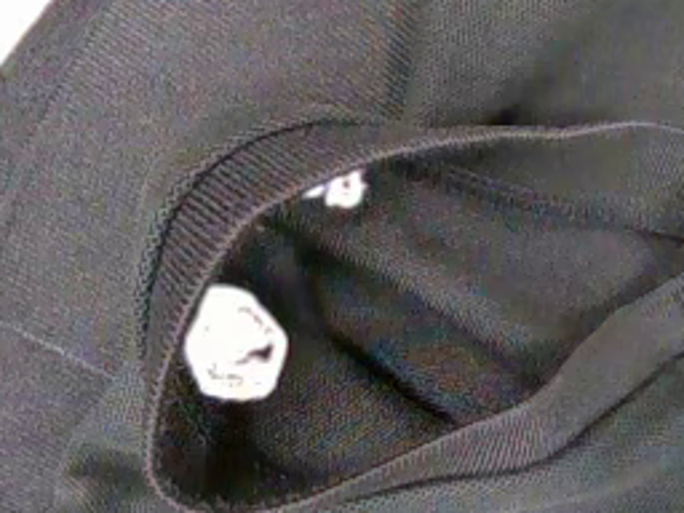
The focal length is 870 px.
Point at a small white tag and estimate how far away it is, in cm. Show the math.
Location: (239, 340)
Edges: (212, 400), (258, 300)
Size in pixels = √((258 − 212)² + (400 − 300)²) = 110 px
Physical size ≈ 1.7 cm
Depth = focal length × physical size ÷ size in pixels = 870 × 1.7 ÷ 110 = 13.4 cm
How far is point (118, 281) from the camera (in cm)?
15.3
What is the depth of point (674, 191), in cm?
17.6
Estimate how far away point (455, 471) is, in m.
0.149
